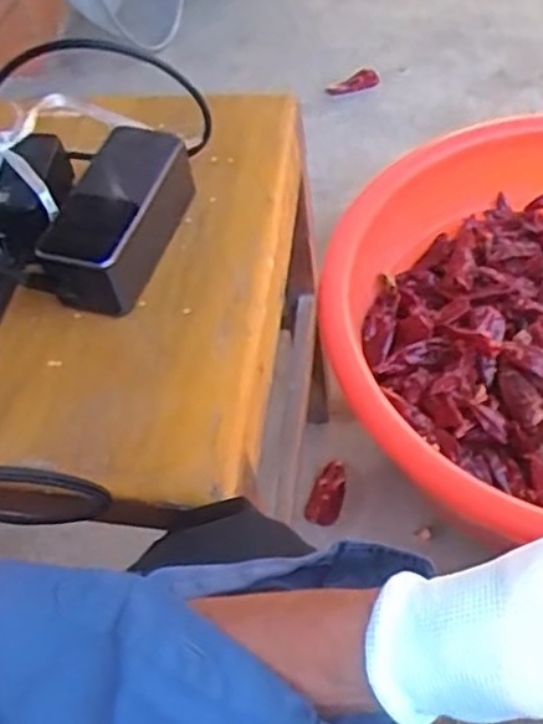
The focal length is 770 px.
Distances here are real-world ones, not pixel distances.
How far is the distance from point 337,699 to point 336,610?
0.04m

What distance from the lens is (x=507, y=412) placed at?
78.0 cm

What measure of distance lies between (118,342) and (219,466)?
122mm

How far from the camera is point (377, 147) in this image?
128.8cm

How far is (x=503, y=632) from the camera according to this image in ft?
0.78

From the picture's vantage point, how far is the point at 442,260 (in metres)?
0.96

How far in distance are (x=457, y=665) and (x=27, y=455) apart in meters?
0.31

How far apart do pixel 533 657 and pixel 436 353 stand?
592 millimetres

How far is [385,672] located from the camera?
0.26m

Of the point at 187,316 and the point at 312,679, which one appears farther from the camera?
the point at 187,316

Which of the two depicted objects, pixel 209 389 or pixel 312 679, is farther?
pixel 209 389

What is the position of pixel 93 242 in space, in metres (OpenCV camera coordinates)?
(-0.107, -0.071, 0.506)

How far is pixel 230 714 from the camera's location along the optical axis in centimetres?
29.5

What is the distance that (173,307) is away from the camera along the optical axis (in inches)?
21.13

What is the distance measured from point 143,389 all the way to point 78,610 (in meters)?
0.20

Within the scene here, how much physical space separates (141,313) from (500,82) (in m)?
1.07

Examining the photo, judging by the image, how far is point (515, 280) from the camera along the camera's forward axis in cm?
88.5

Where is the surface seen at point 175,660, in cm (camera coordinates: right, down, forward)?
(-3.7, 11.7, 29.5)

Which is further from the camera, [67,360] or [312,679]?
[67,360]

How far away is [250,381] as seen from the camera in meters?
0.50

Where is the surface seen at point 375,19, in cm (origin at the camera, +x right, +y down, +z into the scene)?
(19.9, -61.8, 148.3)
